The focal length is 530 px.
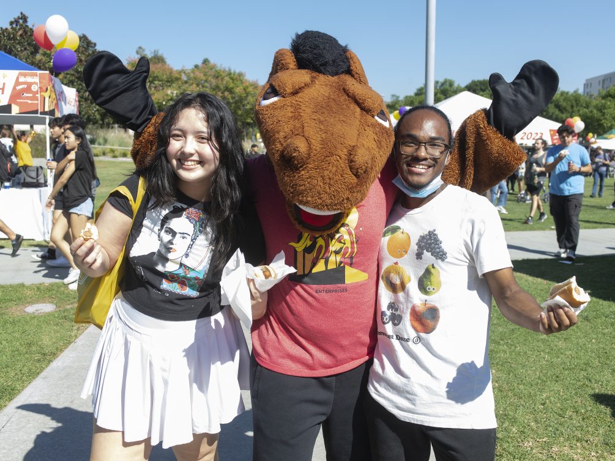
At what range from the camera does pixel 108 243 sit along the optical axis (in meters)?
1.98

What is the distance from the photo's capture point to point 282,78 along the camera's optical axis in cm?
179

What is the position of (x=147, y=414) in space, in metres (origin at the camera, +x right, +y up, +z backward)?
(-0.61, -0.70, -2.03)

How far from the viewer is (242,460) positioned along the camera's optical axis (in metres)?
2.91

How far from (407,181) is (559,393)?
2601mm

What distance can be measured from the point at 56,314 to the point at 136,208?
3814 mm

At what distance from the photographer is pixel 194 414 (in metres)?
2.07

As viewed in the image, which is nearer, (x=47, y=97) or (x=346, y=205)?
(x=346, y=205)

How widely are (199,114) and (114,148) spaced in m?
33.3

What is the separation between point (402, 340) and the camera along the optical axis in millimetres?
1917

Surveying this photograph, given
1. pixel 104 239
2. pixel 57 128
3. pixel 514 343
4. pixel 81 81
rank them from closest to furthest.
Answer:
pixel 104 239
pixel 514 343
pixel 57 128
pixel 81 81

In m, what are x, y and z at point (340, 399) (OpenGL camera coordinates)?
(0.13, -0.65, -2.04)

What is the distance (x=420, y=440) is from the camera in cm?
193

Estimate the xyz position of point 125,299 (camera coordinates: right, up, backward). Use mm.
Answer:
(-723, -273, -2111)

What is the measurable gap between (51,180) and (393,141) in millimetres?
8707

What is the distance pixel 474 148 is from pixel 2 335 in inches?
172

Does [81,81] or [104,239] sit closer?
[104,239]

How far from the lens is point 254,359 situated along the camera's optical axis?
6.84ft

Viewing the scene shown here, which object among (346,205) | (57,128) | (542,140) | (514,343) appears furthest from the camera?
(542,140)

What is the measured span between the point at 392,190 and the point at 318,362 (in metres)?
0.72

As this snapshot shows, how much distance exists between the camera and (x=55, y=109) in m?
10.2

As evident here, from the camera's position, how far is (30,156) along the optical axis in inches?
427
